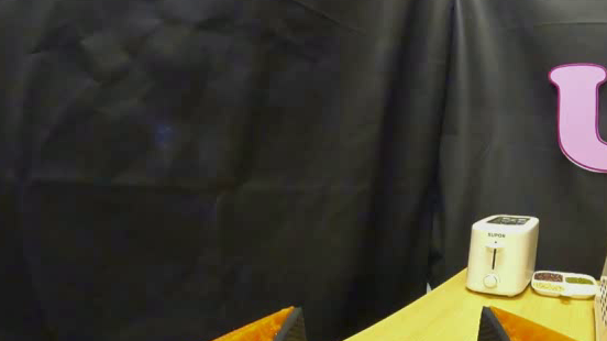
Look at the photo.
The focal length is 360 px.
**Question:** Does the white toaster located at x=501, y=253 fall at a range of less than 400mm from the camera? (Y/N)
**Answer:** N.

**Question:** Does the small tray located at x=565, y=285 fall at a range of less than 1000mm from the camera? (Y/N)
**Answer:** Y.

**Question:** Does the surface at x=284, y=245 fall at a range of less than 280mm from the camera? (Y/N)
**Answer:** N.

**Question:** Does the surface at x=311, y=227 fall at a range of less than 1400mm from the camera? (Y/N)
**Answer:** Y.

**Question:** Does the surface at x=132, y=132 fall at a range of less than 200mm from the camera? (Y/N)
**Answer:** N.

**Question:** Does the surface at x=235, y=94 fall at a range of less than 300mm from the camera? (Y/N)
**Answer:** N.

